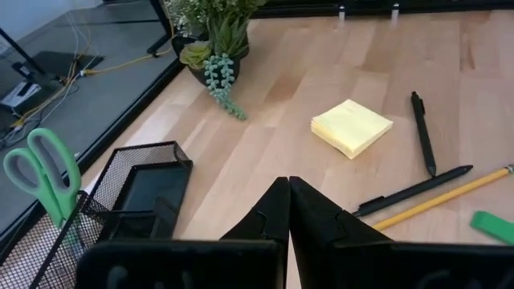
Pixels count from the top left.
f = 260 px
Of the two, the yellow pencil and the organizer, the farther is the yellow pencil.
The green-handled scissors is roughly 7 centimetres across.
Measured in 3D, the distance from the black pen at pixel [418, 107] to the green-handled scissors at pixel [56, 195] is 45 centimetres.
